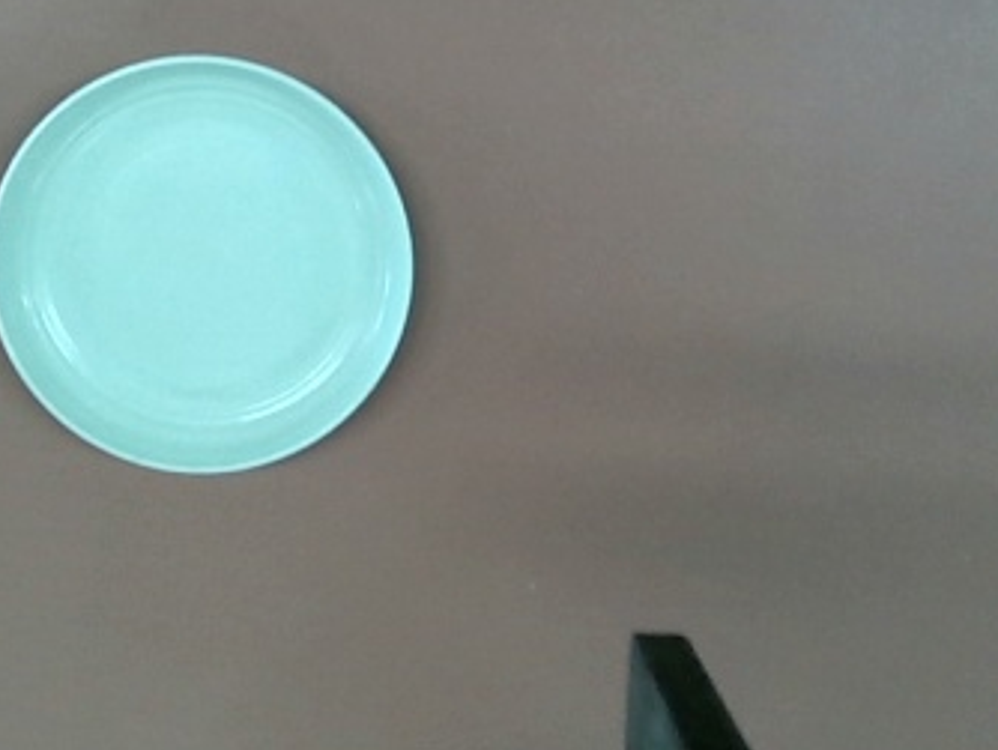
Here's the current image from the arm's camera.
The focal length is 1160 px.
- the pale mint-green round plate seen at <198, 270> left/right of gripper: left
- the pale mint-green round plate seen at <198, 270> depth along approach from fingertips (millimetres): 402
